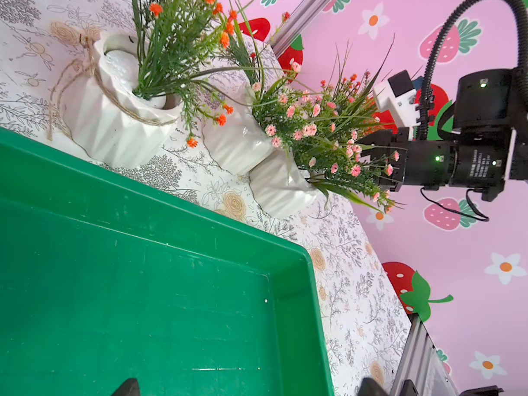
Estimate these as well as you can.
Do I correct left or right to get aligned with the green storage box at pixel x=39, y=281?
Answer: Left
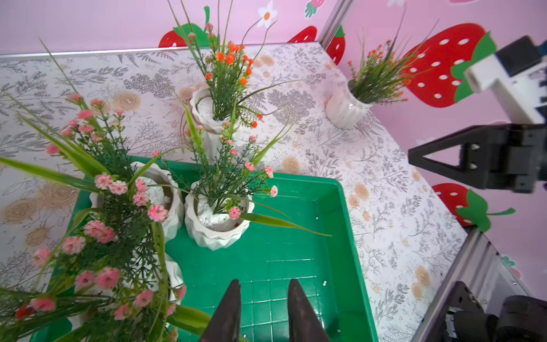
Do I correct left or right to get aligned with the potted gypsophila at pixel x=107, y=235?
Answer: Left
